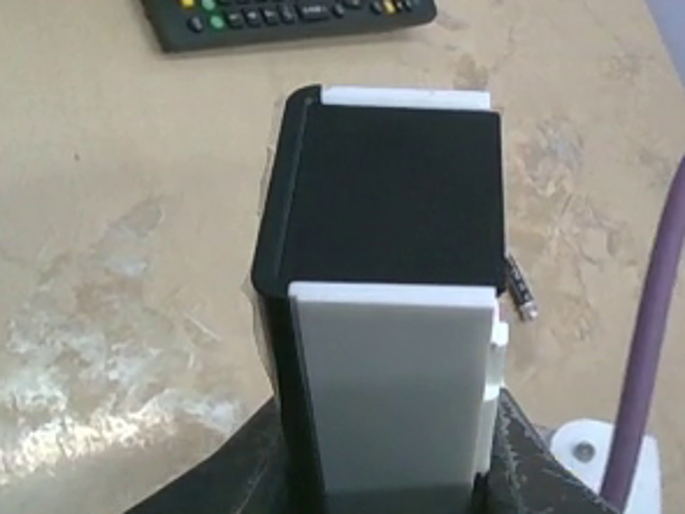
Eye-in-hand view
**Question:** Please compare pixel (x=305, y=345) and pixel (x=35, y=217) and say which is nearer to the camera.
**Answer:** pixel (x=305, y=345)

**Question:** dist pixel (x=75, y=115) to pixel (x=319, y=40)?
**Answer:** 0.158 metres

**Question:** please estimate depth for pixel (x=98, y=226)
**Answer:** 0.385 metres

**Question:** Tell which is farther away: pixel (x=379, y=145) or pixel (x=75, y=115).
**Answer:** pixel (x=75, y=115)

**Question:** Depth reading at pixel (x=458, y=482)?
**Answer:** 0.106 metres

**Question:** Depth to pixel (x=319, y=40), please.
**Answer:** 0.505 metres

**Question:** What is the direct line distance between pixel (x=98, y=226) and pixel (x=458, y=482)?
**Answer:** 0.303 metres

